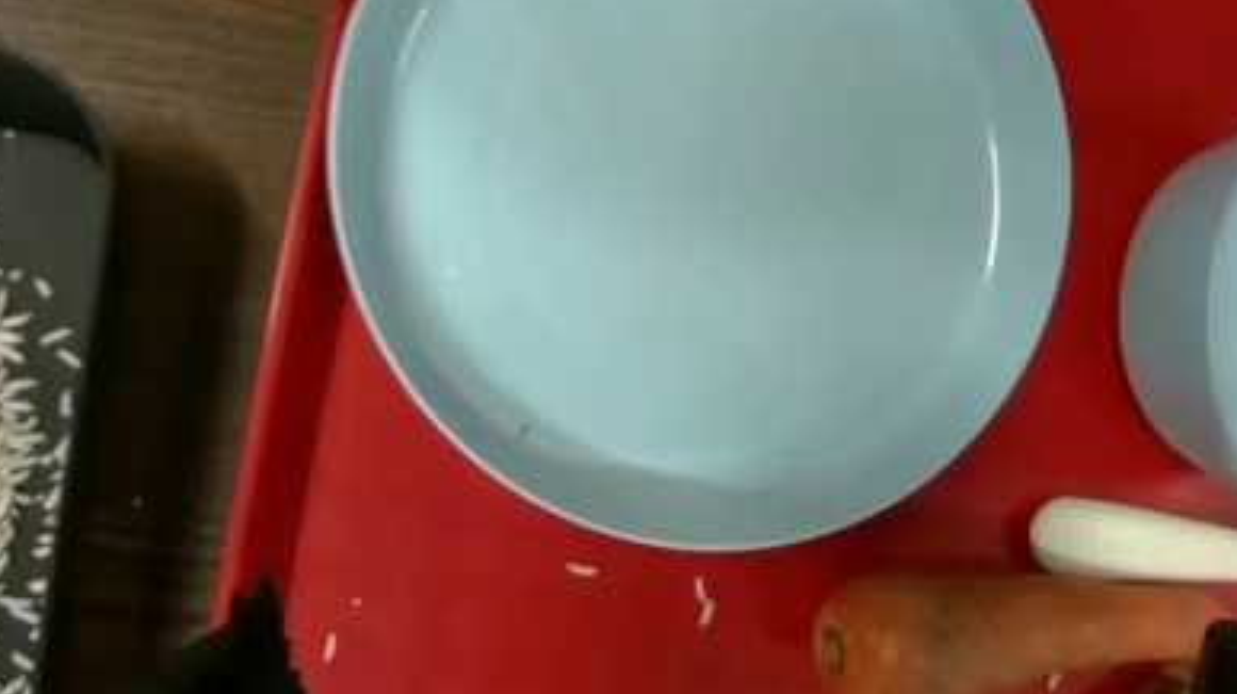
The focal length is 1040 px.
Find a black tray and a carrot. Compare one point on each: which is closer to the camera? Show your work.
Black tray: pixel (43, 177), depth: about 22.4 cm
Carrot: pixel (1005, 634), depth: about 25.8 cm
Depths: 22.4 < 25.8
Closer: black tray
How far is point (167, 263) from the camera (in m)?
0.23
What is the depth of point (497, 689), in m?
0.25
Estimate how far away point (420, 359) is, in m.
0.24
